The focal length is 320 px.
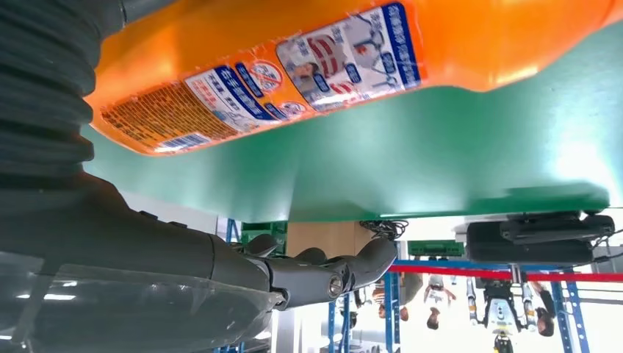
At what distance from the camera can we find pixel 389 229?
0.839 m

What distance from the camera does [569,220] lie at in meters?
0.613

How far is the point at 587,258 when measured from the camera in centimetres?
70.7

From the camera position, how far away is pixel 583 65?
21.1 cm

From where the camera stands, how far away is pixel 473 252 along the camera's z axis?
819 millimetres

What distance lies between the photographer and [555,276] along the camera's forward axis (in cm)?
191.5
